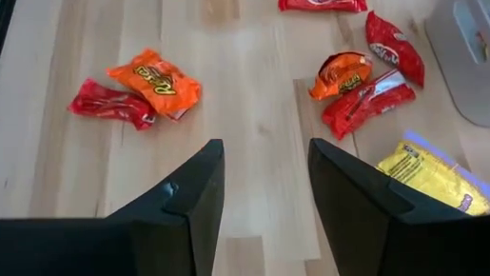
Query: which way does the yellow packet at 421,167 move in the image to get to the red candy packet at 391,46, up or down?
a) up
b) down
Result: a
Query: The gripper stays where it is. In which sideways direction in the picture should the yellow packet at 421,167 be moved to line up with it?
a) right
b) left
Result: b
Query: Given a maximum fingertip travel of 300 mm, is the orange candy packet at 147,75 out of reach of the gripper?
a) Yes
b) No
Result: b
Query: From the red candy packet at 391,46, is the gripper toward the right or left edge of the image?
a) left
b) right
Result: a
